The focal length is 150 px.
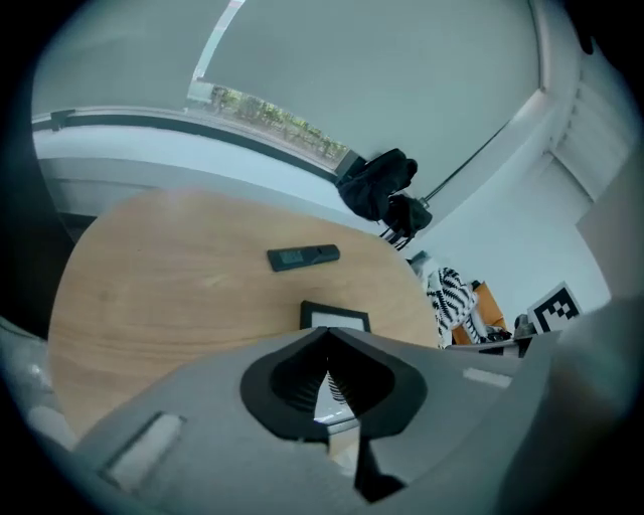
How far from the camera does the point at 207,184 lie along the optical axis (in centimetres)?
39.7

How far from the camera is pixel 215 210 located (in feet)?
0.84

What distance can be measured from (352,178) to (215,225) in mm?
735

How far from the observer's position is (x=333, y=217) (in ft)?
2.43

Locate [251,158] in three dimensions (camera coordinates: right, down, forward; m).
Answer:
(-0.313, -0.418, 0.555)

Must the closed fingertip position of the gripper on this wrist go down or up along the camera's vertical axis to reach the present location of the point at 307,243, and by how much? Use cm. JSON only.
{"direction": "up", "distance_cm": 7.9}

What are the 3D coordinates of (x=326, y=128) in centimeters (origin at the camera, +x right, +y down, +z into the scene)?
(1.3, -55.4, 55.0)

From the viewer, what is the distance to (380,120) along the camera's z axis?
0.56 metres

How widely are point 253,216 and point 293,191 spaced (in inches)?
12.97

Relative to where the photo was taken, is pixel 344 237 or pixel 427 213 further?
pixel 427 213

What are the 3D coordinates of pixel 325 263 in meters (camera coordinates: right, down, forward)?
(0.004, 0.018, 0.345)

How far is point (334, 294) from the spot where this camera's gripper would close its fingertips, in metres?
0.20

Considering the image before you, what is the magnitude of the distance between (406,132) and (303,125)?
0.55m

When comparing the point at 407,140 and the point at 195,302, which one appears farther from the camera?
the point at 407,140

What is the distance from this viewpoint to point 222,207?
27.0 cm

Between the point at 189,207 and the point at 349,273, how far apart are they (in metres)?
0.38

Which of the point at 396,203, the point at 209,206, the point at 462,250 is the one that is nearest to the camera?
the point at 209,206

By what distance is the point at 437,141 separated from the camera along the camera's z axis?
0.70 metres

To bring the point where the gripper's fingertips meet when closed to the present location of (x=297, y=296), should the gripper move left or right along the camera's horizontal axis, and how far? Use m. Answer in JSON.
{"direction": "left", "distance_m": 0.054}

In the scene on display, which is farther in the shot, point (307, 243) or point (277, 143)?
point (277, 143)

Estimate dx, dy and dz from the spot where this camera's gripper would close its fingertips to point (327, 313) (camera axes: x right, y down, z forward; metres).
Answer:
(-0.001, 0.049, 0.146)

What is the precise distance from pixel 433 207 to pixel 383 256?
1.15 metres

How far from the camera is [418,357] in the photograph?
0.06 metres

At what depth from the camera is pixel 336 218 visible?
0.75m

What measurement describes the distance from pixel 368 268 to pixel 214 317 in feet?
1.28

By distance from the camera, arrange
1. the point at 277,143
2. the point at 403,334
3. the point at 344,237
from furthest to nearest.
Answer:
the point at 277,143 > the point at 344,237 > the point at 403,334

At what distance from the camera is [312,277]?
0.30 m
